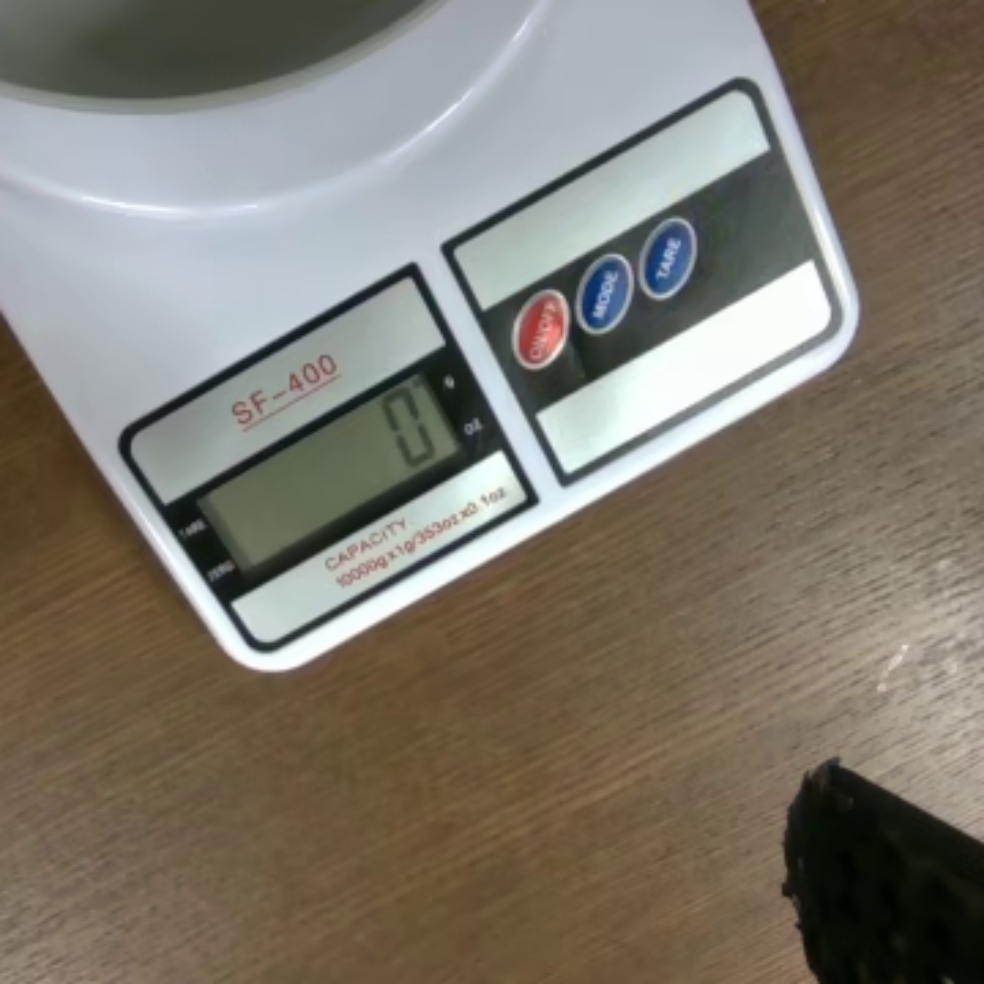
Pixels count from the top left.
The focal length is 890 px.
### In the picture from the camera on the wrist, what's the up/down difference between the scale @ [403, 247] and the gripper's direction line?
Up by 4.0 cm.

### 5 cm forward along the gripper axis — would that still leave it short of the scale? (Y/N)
Y.

